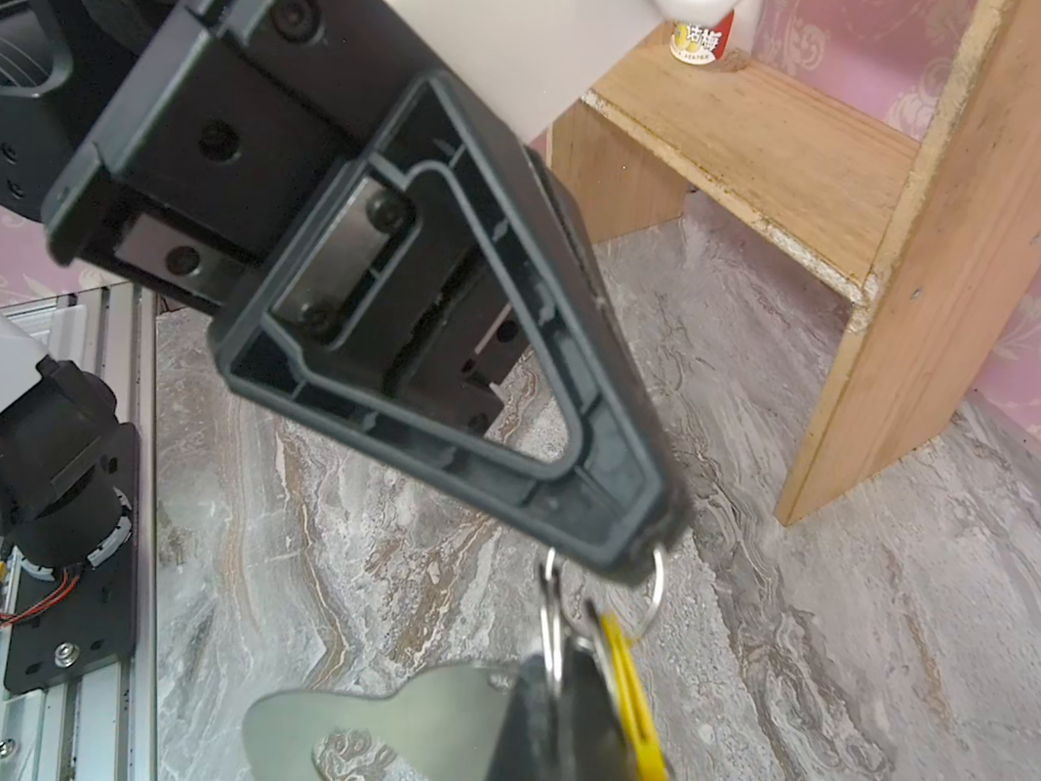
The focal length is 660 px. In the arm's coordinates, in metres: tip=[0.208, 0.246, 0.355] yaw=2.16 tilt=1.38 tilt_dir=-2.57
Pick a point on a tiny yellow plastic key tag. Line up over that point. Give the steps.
Tiny yellow plastic key tag: pixel (638, 748)
Where the gripper would land: (547, 690)
Gap right in the picture ≈ 0.010 m
Gap up in the picture ≈ -0.012 m
Picture right, in the arm's axes = (cos(yaw), sin(yaw)) = (cos(2.16), sin(2.16)) = (-0.556, 0.831)
Picture up, in the arm's axes = (-sin(yaw), cos(yaw)) = (-0.831, -0.556)
Move = gap right * picture right + gap up * picture up = 0.010 * (-0.556, 0.831) + (-0.012) * (-0.831, -0.556) = (0.004, 0.015) m
Goal = tip + move = (0.208, 0.246) + (0.004, 0.015) = (0.212, 0.261) m
Length of the move = sqrt(0.004^2 + 0.015^2) = 0.016 m
Lined up before the move (within 0.02 m)? 0.016 < 0.02, so yes
